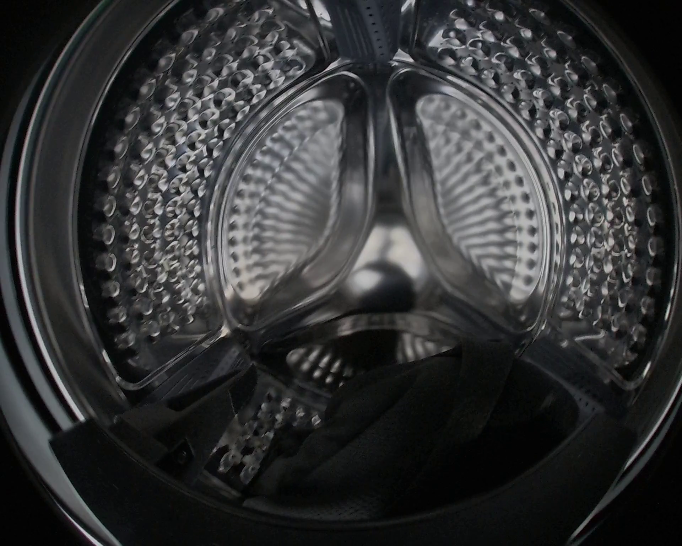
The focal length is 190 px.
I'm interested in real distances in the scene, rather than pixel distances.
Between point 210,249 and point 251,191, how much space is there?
8.9 centimetres

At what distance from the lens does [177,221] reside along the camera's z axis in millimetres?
154

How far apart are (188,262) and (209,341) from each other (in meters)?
0.098

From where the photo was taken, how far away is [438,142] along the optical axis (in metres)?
0.142

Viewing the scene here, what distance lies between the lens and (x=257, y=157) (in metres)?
0.183

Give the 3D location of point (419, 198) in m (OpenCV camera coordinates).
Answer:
(0.068, -0.062, 0.145)

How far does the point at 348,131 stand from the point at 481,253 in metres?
0.175

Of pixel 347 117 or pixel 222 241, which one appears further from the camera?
pixel 222 241

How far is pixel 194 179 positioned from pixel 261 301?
0.509 feet

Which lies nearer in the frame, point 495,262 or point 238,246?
point 495,262

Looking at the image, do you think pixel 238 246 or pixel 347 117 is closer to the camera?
pixel 347 117

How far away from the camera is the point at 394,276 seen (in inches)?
6.07

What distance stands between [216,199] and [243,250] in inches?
2.83

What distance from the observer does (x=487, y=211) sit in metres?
0.150

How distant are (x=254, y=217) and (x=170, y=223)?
93 mm

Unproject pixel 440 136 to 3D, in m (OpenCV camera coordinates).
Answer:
(0.097, -0.131, 0.141)

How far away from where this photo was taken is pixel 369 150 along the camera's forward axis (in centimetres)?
14.6

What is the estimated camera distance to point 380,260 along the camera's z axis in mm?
154

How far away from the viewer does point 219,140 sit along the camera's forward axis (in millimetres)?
147

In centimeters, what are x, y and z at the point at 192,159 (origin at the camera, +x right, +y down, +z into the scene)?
(-14.5, -11.2, 13.5)

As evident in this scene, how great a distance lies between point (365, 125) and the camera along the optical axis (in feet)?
0.473
